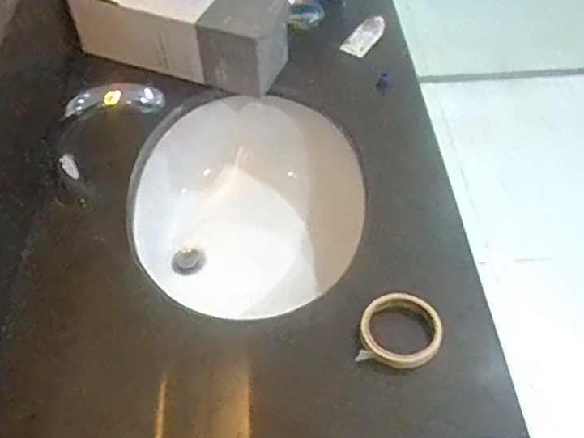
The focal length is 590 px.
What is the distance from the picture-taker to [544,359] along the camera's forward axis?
7.108ft

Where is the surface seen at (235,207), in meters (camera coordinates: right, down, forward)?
(-0.099, -0.020, 1.041)

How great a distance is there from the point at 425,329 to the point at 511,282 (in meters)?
1.49

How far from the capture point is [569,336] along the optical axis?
2.07 metres

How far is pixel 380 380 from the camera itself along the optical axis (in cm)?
69.7

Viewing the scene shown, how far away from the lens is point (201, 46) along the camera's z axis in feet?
3.02

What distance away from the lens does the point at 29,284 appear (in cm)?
74.8

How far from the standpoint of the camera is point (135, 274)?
0.76m

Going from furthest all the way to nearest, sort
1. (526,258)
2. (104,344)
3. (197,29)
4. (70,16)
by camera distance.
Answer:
(526,258), (70,16), (197,29), (104,344)

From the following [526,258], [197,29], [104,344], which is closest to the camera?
[104,344]

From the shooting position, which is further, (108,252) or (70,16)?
(70,16)

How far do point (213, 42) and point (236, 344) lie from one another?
0.46 metres

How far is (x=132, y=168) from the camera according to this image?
893mm

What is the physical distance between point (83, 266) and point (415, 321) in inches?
16.64

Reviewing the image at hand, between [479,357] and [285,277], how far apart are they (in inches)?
15.08

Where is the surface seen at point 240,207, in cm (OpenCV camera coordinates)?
(-8.9, -2.0, 103.9)

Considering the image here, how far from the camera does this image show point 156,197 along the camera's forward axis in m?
1.03

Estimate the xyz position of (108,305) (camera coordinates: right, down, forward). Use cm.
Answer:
(-22.7, 10.7, 73.9)

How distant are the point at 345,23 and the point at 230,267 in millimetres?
530

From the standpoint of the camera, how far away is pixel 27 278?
75.1 cm

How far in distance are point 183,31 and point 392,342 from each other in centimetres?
55.9

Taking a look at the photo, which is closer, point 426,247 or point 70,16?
point 426,247

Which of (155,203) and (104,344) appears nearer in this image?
(104,344)
